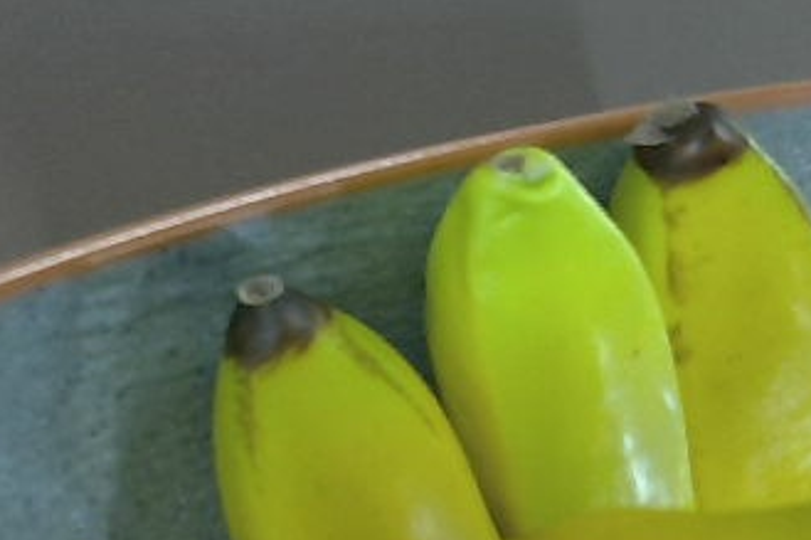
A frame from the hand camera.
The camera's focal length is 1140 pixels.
Operator: Turn this photo 90° to the right: does the yellow-green fruit at column 541, row 309 end up above or below the banana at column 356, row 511?
Robot: below
Operator: A point one quarter of the way from the banana toward the yellow-green fruit at column 541, row 309 lies on which side of the banana, right or left?
Robot: right
